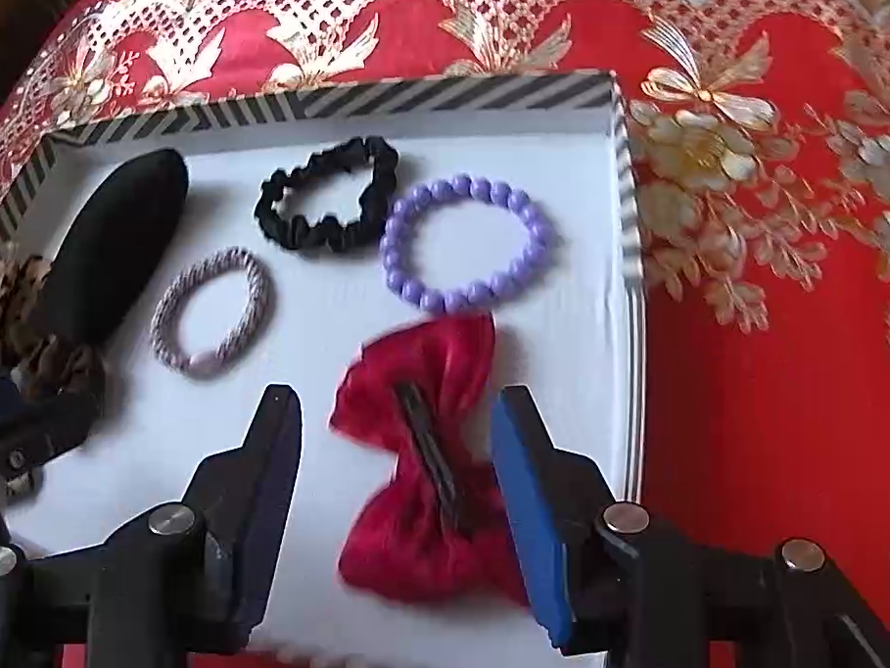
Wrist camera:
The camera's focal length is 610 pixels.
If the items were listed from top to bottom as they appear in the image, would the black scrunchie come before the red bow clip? Yes.
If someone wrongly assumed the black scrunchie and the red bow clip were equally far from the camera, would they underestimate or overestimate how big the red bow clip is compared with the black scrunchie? Overestimate.
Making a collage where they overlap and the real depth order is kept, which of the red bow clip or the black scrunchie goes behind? The black scrunchie.
